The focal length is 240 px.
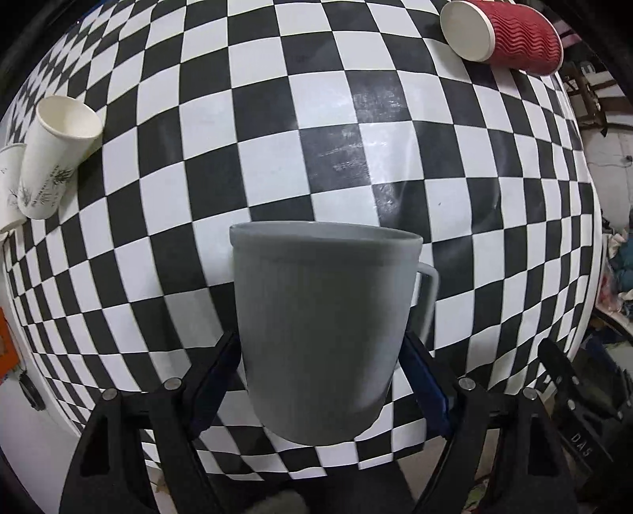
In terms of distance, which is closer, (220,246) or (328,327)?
(328,327)

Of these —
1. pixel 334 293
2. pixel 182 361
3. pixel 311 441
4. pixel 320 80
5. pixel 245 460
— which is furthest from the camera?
pixel 245 460

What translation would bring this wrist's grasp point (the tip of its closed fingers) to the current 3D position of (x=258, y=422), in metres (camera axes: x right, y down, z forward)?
(-0.046, 0.083, 0.023)

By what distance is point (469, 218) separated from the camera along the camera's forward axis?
5.32 inches

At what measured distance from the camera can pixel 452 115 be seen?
119 mm

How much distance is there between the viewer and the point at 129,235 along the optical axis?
4.58 inches

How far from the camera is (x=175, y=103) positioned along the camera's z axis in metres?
0.102

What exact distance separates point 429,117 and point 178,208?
0.523 ft

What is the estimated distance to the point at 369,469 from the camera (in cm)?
18.1

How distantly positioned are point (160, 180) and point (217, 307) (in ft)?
0.272

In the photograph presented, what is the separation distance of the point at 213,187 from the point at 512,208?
20.4 cm

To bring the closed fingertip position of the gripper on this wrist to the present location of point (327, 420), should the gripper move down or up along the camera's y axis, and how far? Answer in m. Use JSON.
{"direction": "down", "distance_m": 0.025}

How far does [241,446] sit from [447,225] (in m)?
0.233

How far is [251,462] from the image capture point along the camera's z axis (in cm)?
16.5

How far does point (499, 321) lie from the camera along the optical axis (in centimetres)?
15.7

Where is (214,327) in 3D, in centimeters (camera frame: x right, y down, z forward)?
(-6.3, 3.6, 13.4)

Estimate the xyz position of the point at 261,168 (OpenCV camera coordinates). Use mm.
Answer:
(-30, -52, 118)

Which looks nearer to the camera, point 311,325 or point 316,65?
point 311,325

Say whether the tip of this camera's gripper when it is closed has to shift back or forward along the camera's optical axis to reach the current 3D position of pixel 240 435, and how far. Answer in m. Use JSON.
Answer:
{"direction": "forward", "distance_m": 0.026}

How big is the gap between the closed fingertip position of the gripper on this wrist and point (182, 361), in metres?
0.097

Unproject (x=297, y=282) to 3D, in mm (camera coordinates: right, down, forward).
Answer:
(-6, 4, 65)

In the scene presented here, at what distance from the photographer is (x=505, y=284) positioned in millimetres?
150

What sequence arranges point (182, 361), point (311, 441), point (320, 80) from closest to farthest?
point (311, 441) < point (320, 80) < point (182, 361)

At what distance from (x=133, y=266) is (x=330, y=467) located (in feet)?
0.778

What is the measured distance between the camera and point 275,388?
82mm

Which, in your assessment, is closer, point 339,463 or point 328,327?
point 328,327
